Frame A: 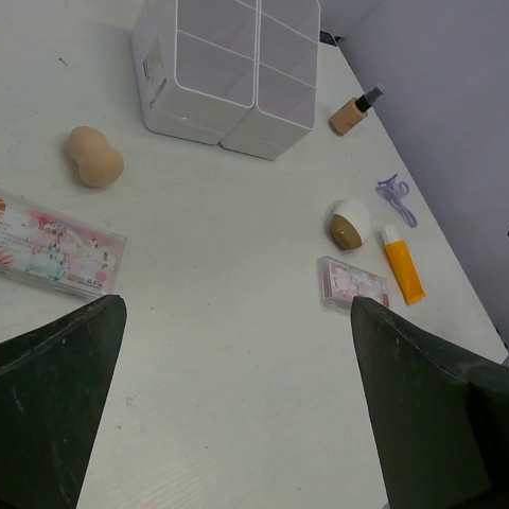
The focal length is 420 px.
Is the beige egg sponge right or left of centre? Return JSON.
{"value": "left"}
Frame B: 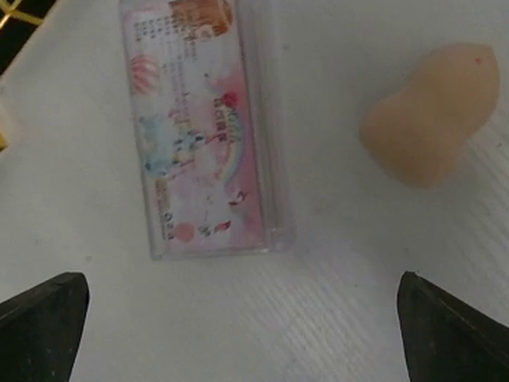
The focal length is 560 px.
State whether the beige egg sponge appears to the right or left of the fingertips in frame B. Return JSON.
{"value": "right"}
